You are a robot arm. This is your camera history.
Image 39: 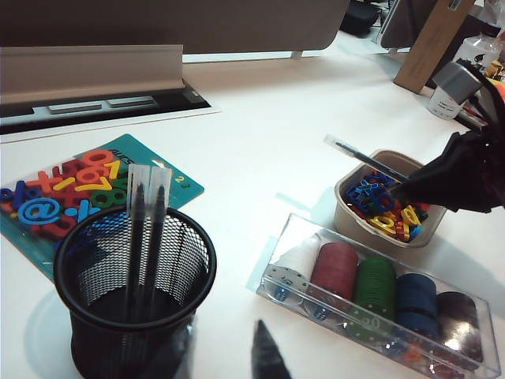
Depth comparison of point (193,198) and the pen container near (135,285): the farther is point (193,198).
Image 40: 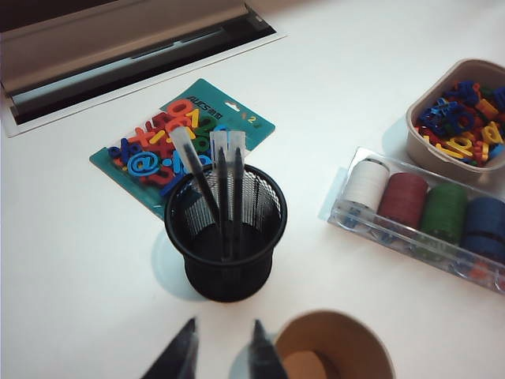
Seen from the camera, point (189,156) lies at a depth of 26.5cm.
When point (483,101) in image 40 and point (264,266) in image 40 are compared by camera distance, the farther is point (483,101) in image 40.
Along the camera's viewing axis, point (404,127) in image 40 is 45.2cm out.
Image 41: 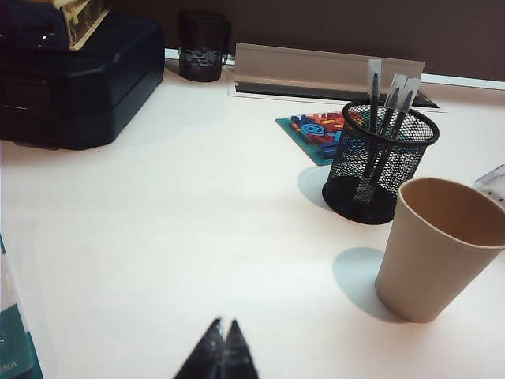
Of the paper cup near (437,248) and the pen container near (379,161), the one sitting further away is the pen container.
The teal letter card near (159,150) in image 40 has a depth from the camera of 40.0cm.
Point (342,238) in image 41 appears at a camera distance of 34.5cm.
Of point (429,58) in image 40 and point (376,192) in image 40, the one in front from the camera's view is point (376,192) in image 40.
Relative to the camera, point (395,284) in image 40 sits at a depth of 34.1cm.
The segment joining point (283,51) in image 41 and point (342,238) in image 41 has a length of 43.7cm.
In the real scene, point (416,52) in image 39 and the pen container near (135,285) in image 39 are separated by 82.4cm, point to point.
